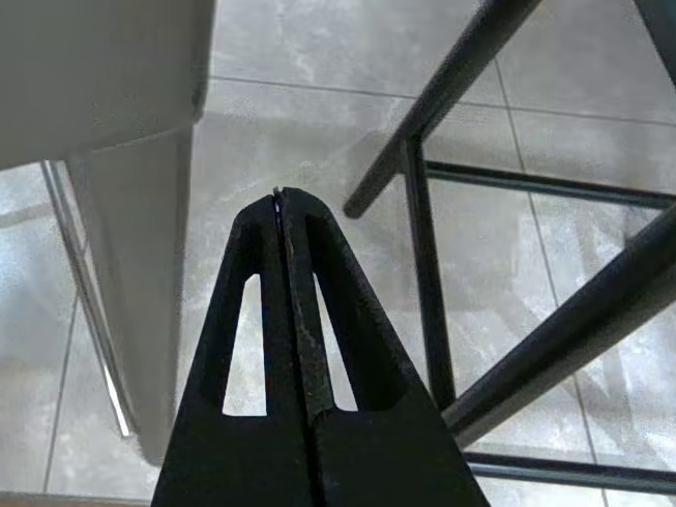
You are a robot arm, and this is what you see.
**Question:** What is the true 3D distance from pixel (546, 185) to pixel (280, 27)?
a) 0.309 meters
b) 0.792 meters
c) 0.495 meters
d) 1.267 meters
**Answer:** c

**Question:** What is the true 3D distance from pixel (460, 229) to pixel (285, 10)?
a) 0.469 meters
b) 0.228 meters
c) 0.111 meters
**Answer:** a

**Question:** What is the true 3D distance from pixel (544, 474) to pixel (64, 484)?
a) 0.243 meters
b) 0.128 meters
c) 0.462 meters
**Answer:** c

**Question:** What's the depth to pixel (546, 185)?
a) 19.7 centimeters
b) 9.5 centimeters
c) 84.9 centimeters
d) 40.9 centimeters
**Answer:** c

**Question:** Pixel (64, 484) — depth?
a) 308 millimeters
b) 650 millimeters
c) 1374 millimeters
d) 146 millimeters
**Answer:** b

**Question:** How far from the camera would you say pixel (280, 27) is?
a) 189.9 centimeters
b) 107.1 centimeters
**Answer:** b

